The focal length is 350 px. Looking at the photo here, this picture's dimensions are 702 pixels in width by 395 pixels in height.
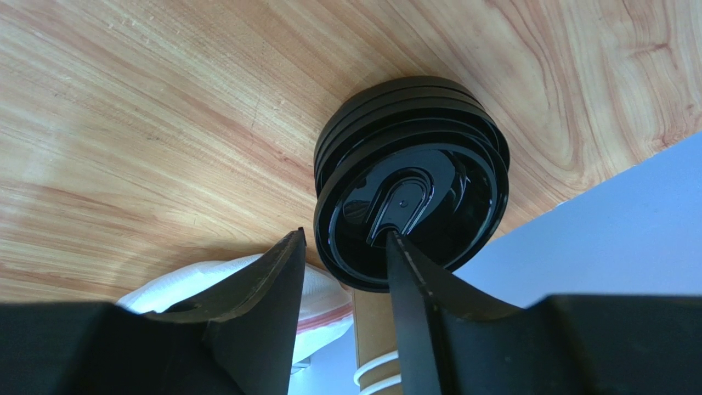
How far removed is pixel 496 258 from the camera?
1.178 ft

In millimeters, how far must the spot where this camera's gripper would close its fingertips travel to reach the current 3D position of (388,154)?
39

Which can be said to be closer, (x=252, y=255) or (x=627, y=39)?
(x=627, y=39)

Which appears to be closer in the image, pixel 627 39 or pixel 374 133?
pixel 374 133

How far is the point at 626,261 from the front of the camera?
28.6 centimetres

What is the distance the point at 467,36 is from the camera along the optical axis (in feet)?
0.513

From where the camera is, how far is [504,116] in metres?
0.197

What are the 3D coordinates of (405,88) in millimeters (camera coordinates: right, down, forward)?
(25, -47, 154)

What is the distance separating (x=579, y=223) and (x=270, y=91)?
29.7cm

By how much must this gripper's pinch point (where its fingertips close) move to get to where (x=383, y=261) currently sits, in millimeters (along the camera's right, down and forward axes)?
(19, 16, 30)

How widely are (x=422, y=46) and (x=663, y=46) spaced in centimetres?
12.9

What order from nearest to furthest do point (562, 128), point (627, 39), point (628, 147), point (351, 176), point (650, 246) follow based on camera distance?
point (351, 176)
point (627, 39)
point (562, 128)
point (628, 147)
point (650, 246)

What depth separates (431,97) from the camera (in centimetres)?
14.1

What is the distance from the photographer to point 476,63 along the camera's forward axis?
0.168 metres

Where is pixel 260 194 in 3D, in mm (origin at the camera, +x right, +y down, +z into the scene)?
(-52, -1, 215)

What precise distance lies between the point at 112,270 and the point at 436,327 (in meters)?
0.267

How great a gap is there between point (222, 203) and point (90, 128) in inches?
3.05

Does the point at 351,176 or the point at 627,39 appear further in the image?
the point at 627,39

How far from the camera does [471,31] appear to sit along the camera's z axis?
0.508 feet

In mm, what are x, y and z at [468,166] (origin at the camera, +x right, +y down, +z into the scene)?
(53, -13, 155)

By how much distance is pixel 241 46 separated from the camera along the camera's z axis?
0.473 ft

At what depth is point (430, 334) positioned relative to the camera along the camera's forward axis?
64 mm

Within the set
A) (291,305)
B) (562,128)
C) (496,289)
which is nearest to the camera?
(291,305)

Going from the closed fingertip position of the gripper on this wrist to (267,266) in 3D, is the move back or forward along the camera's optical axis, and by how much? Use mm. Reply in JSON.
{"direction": "back", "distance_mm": 48}

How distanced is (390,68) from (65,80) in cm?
13.7

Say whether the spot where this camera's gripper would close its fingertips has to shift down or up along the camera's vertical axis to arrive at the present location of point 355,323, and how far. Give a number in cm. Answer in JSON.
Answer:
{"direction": "down", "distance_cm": 6.9}

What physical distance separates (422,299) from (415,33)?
4.73 inches
